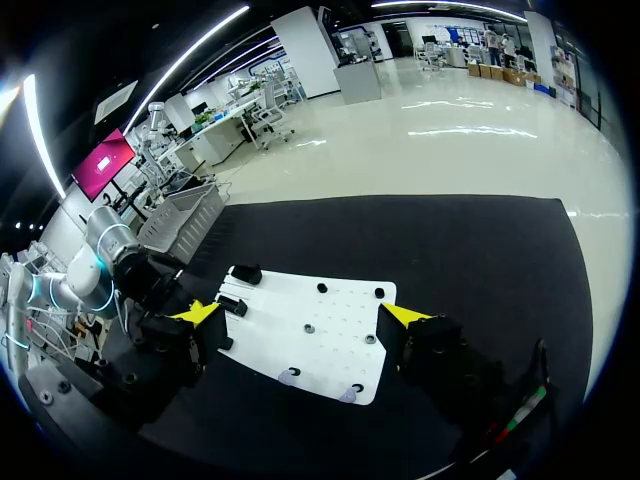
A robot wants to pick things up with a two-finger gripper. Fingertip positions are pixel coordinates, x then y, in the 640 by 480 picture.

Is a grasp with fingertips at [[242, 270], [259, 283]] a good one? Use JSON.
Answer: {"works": false, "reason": "finger_hits_object"}

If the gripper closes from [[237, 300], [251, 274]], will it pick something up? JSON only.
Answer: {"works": false, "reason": "finger_hits_object"}

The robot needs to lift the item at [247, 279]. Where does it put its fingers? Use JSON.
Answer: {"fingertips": [[232, 279], [271, 274]]}

